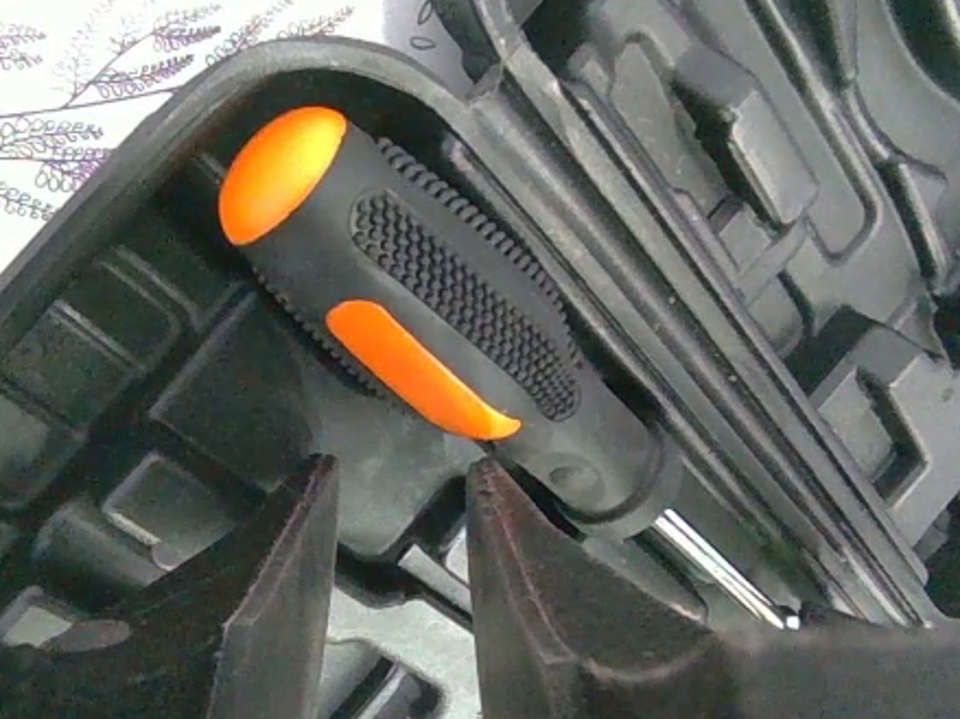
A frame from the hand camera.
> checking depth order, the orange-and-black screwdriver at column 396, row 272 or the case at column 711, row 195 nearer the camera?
the orange-and-black screwdriver
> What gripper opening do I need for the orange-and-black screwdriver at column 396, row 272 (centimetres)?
3.0 centimeters
